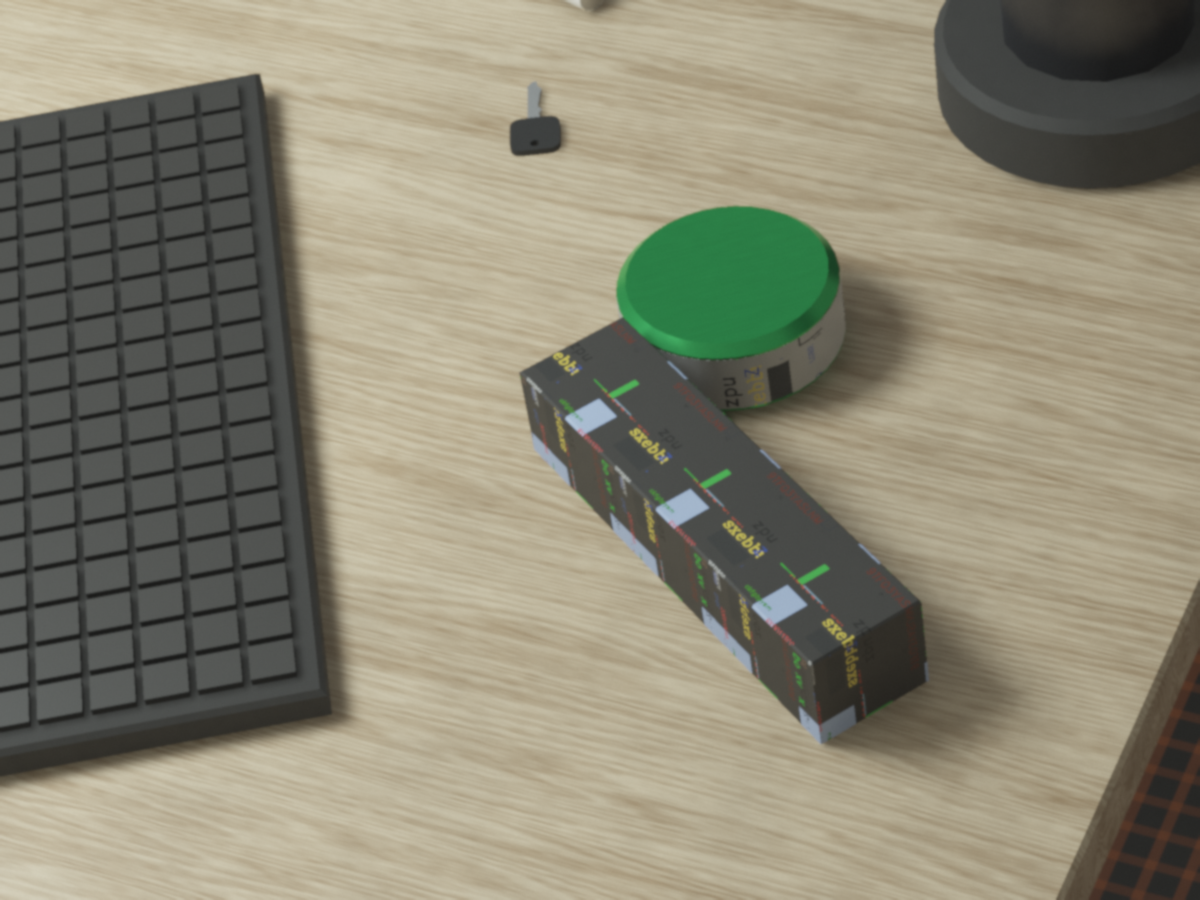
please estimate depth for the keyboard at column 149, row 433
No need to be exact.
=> From the lens, the keyboard at column 149, row 433 is about 1.3 m away.
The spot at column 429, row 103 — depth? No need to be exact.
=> From the lens, the spot at column 429, row 103 is about 1.5 m away.
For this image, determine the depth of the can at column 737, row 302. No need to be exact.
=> The picture puts the can at column 737, row 302 at a depth of 1.3 m.
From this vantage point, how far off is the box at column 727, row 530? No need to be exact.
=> Looking through the camera, the box at column 727, row 530 is about 1.2 m away.
